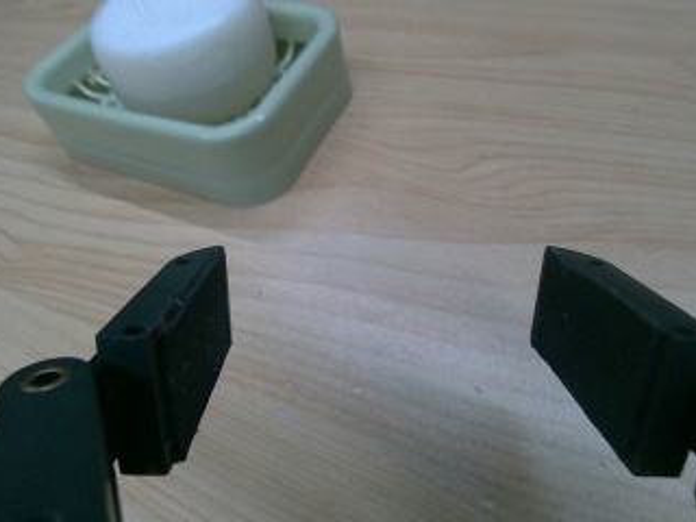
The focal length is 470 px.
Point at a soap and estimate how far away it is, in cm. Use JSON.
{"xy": [181, 55], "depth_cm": 15.8}
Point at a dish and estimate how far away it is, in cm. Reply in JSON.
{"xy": [209, 153], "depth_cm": 16.1}
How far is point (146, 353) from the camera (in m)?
0.067
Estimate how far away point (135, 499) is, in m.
0.127
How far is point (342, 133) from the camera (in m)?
0.195
